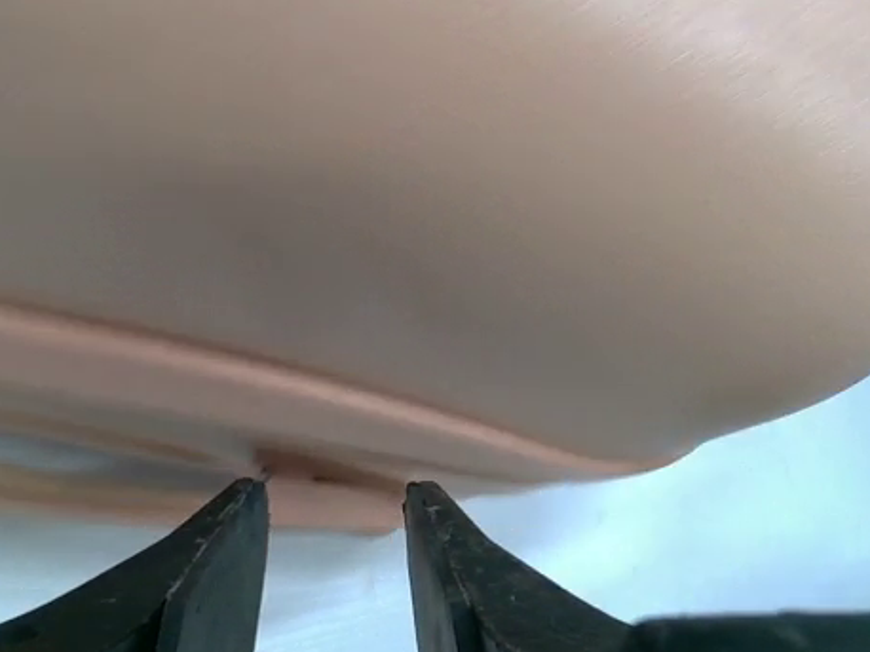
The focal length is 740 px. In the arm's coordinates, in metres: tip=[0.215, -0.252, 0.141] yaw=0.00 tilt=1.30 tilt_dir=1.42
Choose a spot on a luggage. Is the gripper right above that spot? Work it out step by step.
Luggage: at (359, 179)
Going straight down, the gripper lands at: (148, 581)
Gap right in the image ≈ -0.021 m (as if seen from straight overhead; perspective puts the point's pixel right of the landing spot)
Gap up in the image ≈ 0.033 m
Image right, in the arm's axes = (cos(yaw), sin(yaw)) = (cos(0.00), sin(0.00)) = (1.000, 0.000)
Image up, in the arm's axes = (-sin(yaw), cos(yaw)) = (0.000, 1.000)
Move = gap right × image right + gap up × image up = -0.021 × (1.000, 0.000) + 0.033 × (0.000, 1.000) = (-0.021, 0.033) m
Goal = tip + move = (0.215, -0.252) + (-0.021, 0.033) = (0.194, -0.219) m
Length of the move = √((-0.021)² + 0.033²) = 0.039 m
Lined up (within 0.02 m)? 0.039 ≥ 0.02, so no
